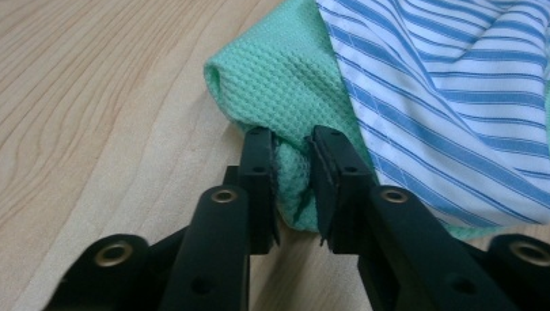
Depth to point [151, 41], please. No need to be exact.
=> Roughly 0.14 m.
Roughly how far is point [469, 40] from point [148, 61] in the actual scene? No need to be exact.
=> Estimated: 0.15 m.
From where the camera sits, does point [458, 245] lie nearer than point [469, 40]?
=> yes
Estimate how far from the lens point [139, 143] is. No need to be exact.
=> Estimated at 0.12 m.
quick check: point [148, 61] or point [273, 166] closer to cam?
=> Point [273, 166] is the nearer one.
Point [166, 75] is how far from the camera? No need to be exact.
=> That's 0.13 m.
